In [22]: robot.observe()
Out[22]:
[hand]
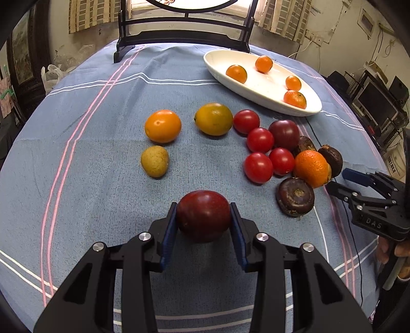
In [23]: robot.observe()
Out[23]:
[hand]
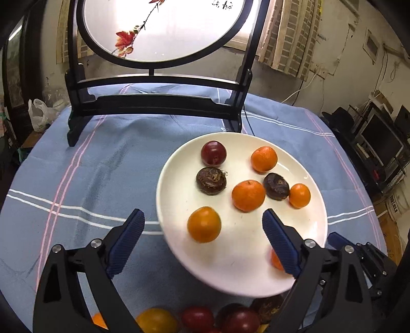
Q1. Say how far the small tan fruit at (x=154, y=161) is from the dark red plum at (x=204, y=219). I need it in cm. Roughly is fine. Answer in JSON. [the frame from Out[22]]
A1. {"estimate_cm": 7}

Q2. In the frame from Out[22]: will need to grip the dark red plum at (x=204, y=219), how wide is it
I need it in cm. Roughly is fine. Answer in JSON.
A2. {"estimate_cm": 3}

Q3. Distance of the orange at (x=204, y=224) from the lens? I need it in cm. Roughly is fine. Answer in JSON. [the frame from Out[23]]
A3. {"estimate_cm": 15}

